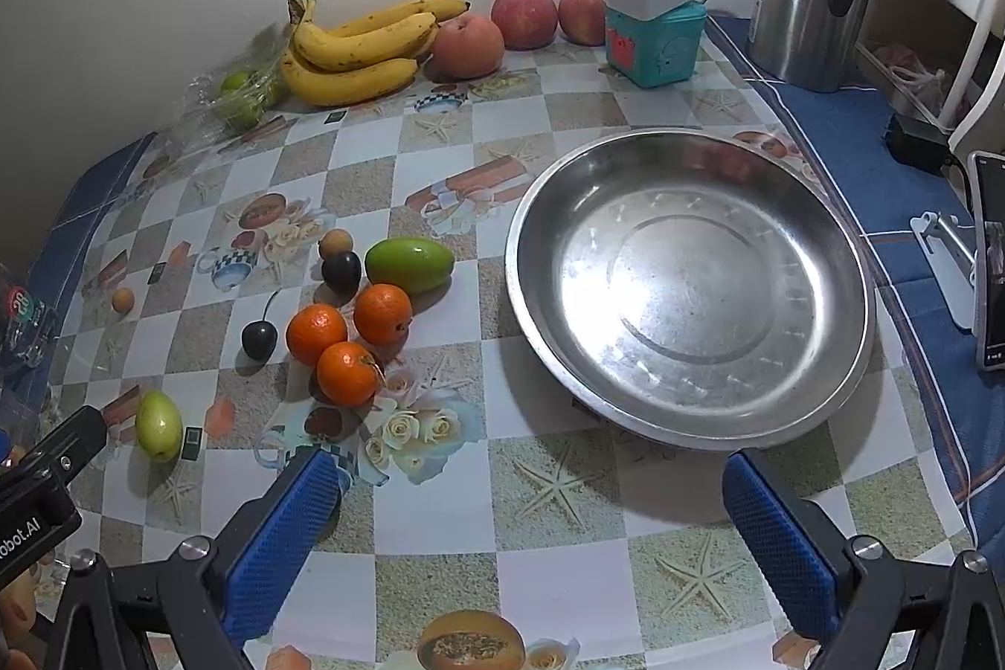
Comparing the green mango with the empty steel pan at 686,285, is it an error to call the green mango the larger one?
Yes.
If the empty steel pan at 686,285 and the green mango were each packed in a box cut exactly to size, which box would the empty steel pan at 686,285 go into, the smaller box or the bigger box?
The bigger box.
